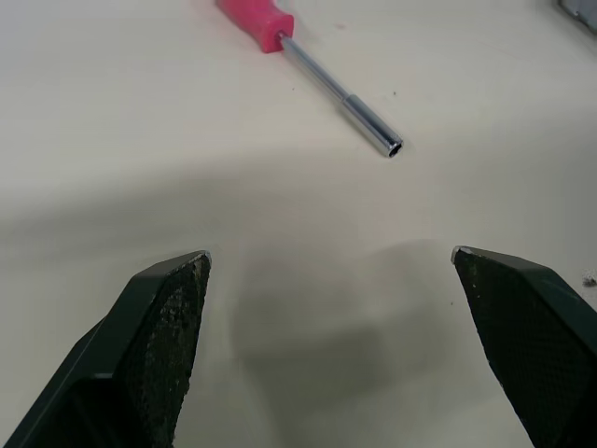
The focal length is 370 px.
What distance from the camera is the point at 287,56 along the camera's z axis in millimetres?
165

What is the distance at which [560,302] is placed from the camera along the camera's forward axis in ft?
0.21

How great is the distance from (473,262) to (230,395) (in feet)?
0.23

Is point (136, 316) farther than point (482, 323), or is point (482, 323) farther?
point (482, 323)

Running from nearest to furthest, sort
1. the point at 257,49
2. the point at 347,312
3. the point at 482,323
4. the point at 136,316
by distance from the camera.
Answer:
the point at 136,316, the point at 482,323, the point at 347,312, the point at 257,49

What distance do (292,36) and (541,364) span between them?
0.539ft

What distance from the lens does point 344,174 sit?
0.13 m

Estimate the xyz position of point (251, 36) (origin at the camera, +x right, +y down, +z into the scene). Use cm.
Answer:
(-2.4, -9.0, 17.0)

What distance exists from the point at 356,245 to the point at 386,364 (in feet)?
0.12

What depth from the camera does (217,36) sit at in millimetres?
162

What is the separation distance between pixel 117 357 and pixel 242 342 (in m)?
0.05

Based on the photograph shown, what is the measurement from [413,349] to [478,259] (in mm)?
33

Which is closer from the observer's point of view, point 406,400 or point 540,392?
point 540,392

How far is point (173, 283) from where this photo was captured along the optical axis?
7.6cm

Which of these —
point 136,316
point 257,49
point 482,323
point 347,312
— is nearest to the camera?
point 136,316

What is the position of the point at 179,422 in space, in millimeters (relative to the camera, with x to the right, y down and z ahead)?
(-30, 47, 88)

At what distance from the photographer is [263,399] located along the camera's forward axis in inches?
3.77

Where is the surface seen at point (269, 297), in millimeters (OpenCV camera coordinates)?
(-10, 20, 109)

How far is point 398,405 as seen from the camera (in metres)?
0.10

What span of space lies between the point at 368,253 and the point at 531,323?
5.5cm

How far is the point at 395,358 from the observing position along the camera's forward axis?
10.4 cm

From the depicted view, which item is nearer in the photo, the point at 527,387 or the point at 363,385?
the point at 527,387

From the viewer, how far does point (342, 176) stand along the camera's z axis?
13.2 centimetres
